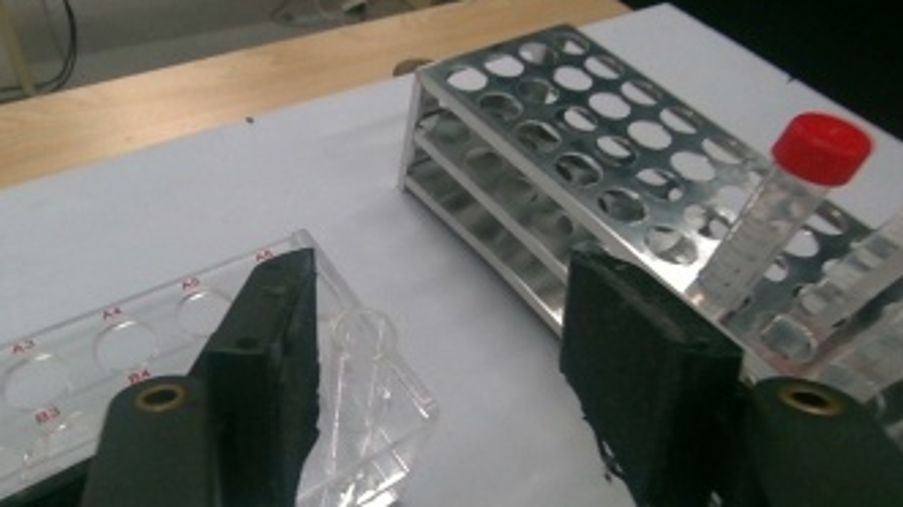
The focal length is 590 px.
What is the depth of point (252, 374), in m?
0.074
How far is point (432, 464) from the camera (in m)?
0.230
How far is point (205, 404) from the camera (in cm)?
7.1
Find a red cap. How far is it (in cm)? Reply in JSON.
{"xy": [822, 148], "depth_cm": 15.5}
